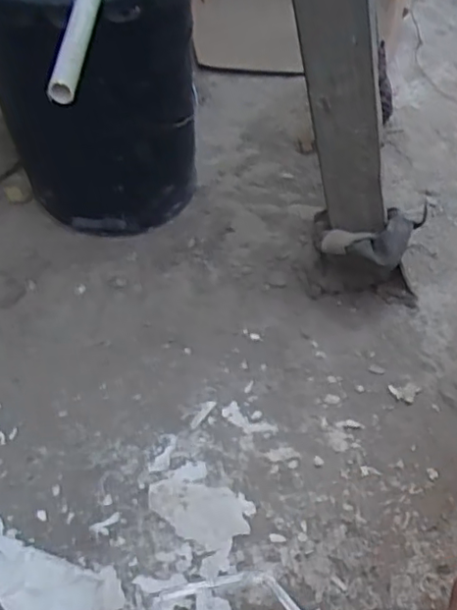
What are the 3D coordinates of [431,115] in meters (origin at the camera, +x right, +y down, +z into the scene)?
(0.377, -0.350, 1.148)

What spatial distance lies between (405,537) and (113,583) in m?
0.33

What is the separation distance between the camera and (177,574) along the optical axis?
0.65 m

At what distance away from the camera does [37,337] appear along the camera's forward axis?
868 mm

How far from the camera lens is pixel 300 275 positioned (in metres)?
0.90

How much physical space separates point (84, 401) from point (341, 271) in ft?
1.28

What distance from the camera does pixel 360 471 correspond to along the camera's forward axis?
0.72 metres

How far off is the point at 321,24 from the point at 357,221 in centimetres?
24.2

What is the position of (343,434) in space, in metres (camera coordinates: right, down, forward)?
(0.147, 0.165, 0.760)

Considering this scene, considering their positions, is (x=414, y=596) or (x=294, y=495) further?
(x=294, y=495)

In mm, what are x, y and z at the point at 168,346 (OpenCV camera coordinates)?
(-83, 58, 855)

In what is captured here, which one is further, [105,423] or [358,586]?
[105,423]

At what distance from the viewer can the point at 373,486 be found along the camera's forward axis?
70.9 cm

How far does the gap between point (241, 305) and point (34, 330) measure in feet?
0.96

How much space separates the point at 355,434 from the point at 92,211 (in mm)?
493

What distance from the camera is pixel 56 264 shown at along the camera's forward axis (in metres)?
0.94

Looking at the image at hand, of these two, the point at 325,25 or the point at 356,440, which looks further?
the point at 356,440

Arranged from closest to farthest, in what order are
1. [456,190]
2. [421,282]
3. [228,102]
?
[421,282] < [456,190] < [228,102]

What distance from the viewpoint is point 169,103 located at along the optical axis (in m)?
0.84

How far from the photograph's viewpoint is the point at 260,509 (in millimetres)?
699

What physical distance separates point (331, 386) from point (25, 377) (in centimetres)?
40.7

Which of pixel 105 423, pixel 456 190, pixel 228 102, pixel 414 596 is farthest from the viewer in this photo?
pixel 228 102

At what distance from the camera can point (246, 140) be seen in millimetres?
1110
